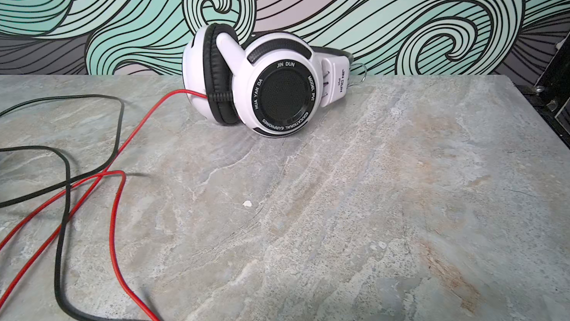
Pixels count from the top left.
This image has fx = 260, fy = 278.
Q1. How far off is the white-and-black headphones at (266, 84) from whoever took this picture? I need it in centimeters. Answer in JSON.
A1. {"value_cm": 24.7}

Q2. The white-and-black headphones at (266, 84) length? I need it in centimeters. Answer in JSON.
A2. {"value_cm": 17.2}

